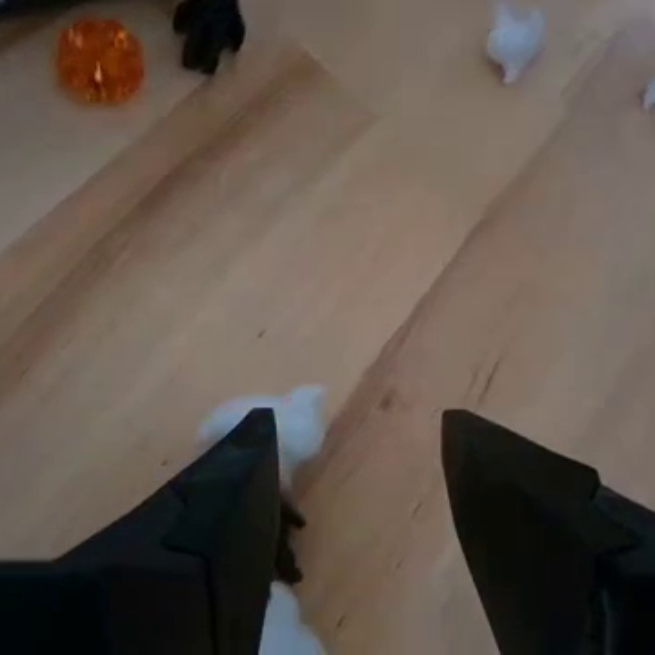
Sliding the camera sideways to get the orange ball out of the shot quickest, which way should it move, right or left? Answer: right
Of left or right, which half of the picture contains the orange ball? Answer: left
